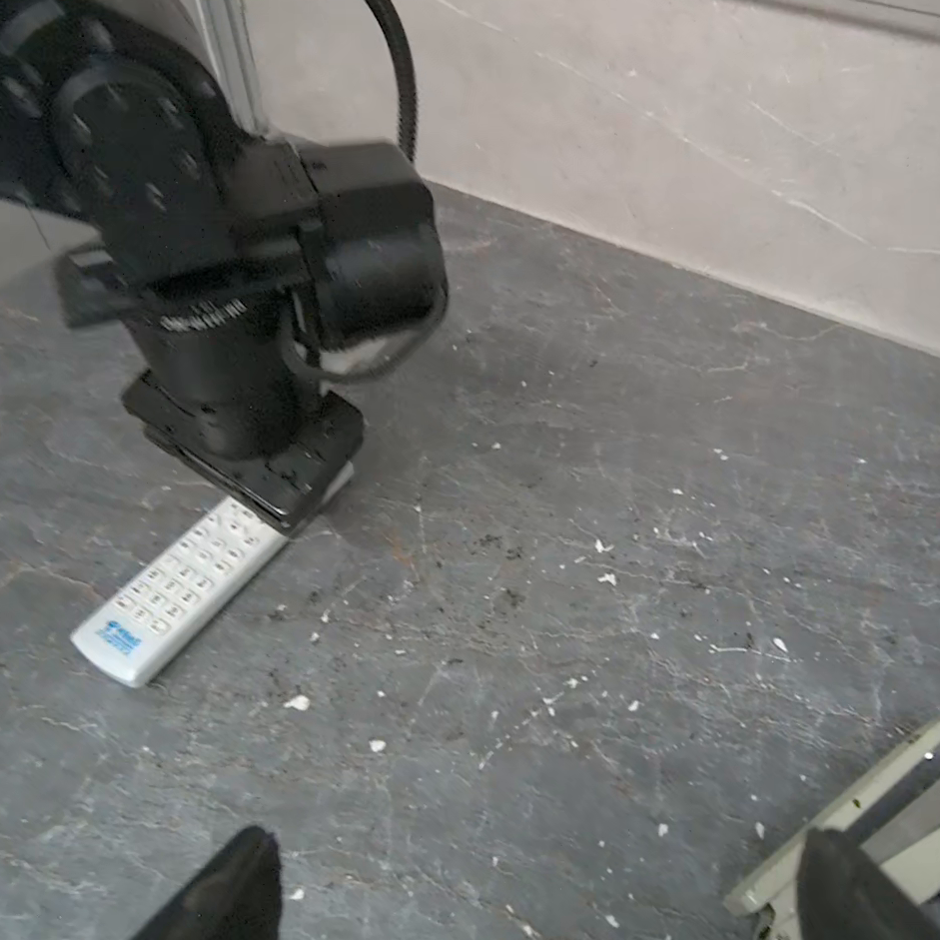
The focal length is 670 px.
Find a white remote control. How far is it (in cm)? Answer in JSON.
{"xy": [141, 628], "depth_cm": 38.1}
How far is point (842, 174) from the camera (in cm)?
58.2
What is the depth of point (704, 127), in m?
0.613
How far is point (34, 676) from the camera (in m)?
0.382
